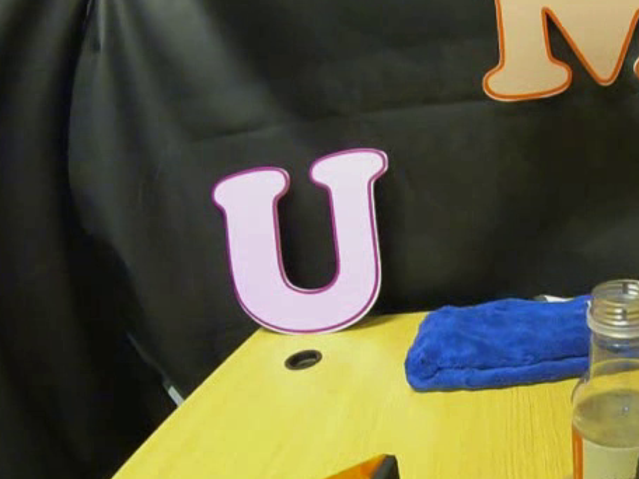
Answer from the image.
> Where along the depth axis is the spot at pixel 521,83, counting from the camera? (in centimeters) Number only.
49.5
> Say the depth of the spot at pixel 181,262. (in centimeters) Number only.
78.0
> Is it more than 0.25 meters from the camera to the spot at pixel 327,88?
Yes.
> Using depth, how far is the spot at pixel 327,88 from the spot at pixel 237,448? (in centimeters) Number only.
50.6
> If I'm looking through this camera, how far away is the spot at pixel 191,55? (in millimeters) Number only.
668
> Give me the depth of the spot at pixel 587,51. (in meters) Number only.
0.447
